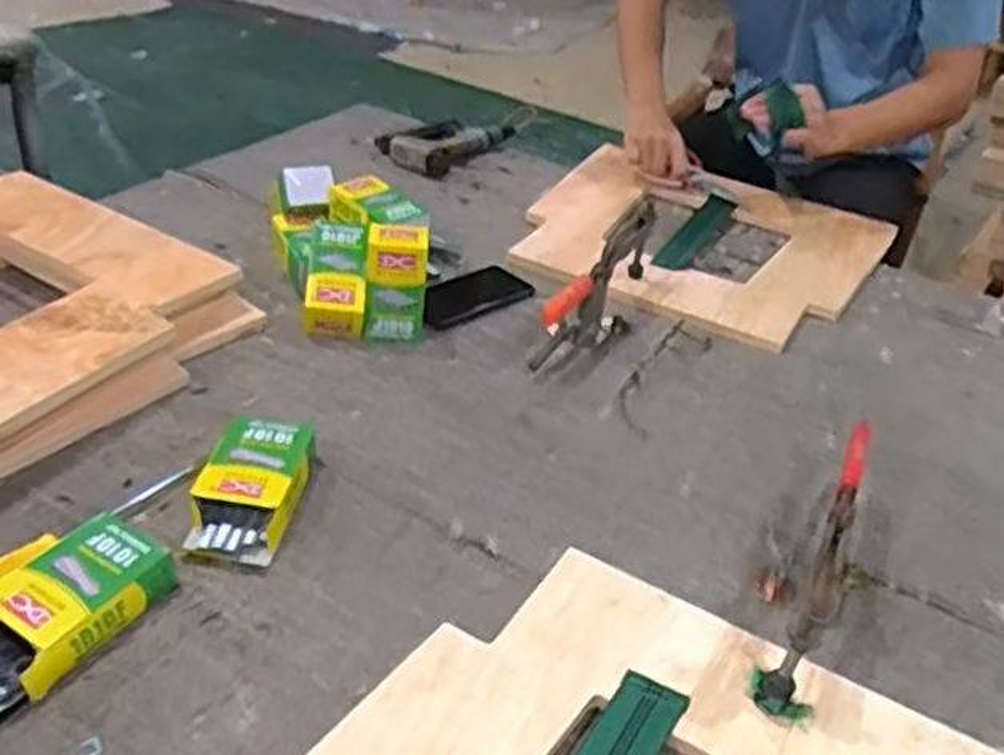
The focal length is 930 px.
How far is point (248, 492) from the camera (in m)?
0.772
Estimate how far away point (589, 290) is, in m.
1.060
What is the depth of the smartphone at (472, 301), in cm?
112.7
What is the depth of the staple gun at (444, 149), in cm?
154.4
